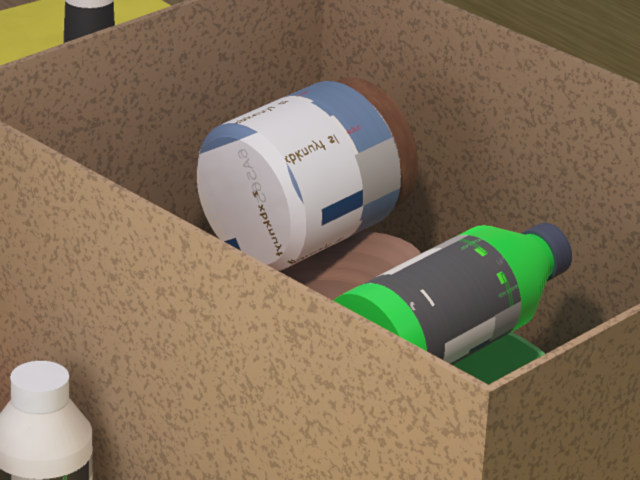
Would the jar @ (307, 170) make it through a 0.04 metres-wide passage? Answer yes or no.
No
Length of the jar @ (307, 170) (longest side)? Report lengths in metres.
0.12 metres
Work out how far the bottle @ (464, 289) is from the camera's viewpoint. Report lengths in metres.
1.26 metres
